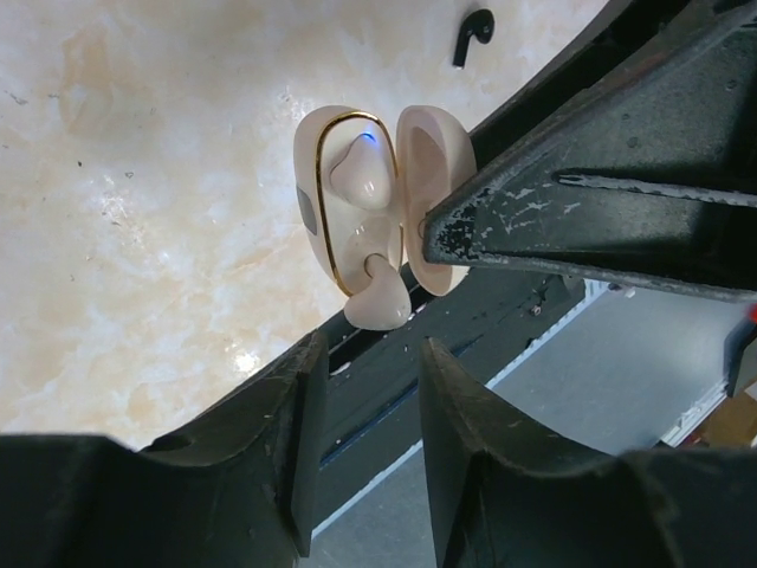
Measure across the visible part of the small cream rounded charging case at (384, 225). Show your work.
Real size ~ 5.5 cm
Edge pixels: (384, 126), (384, 329)
Size in pixels = 329 - 126 = 203 px
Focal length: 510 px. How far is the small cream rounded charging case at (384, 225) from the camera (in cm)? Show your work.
Depth = focal length * real size / size in pixels = 510 * 5.5 / 203 = 13.8 cm
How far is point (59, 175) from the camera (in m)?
0.20
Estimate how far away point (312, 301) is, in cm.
30.1
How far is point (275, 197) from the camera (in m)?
0.26
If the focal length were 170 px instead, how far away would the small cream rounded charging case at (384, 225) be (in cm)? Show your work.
Depth = focal length * real size / size in pixels = 170 * 5.5 / 203 = 4.6 cm
